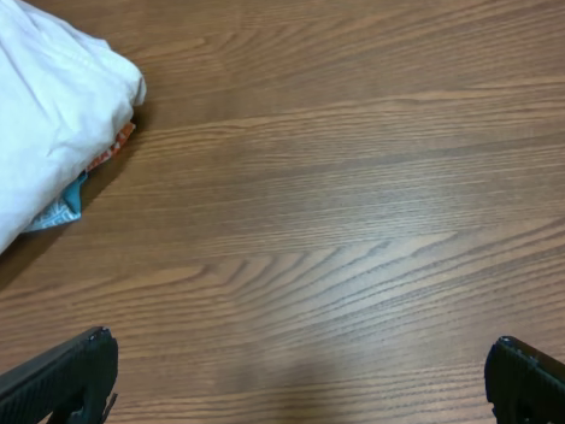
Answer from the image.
How far is the spot at x=452, y=277 from where the picture was taken? Answer: Roughly 36.3cm.
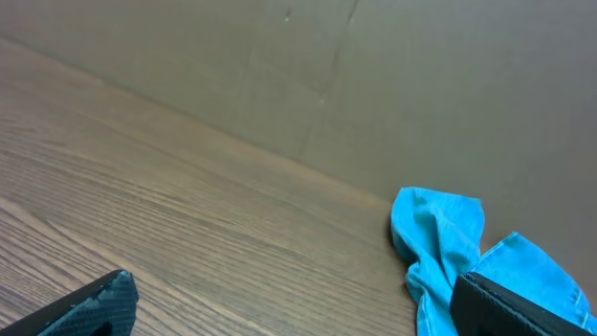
How far is the spot at x=4, y=269 from where the picture was taken? Answer: Roughly 26.9cm.
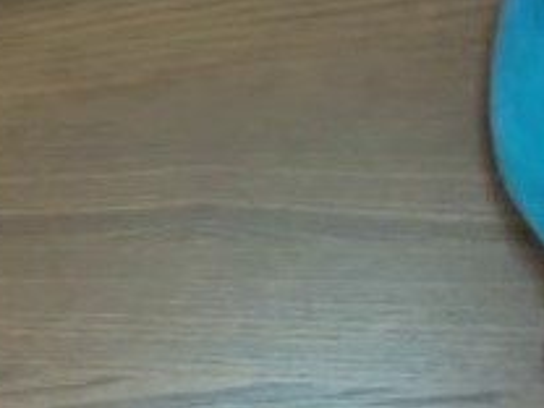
How far is the spot at x=479, y=315 from where the picture was taken? Answer: Roughly 46.8cm.
